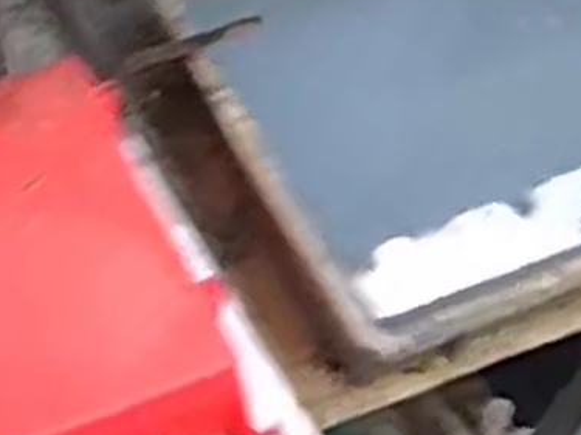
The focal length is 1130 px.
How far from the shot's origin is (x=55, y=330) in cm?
52.3

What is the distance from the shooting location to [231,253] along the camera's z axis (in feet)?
2.351

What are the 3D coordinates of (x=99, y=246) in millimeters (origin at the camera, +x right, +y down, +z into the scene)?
(-95, 15, 556)

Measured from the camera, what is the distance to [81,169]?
583mm

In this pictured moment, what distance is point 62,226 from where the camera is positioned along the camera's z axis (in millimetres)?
562

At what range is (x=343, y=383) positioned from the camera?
66.8cm

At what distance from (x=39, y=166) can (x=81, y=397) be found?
0.136 metres

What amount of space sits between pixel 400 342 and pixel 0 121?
241mm

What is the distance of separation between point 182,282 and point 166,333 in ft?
0.097

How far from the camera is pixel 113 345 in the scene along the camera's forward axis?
52.1 centimetres

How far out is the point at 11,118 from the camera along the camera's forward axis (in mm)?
593

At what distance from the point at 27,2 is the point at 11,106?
216 mm

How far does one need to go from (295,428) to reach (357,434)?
3.023 ft

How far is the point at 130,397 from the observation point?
0.508m

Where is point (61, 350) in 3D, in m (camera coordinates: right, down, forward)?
(-0.106, 0.062, 0.518)

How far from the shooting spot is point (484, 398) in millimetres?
1412

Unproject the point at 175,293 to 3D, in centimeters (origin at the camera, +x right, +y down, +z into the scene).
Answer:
(-5.5, 3.6, 54.1)
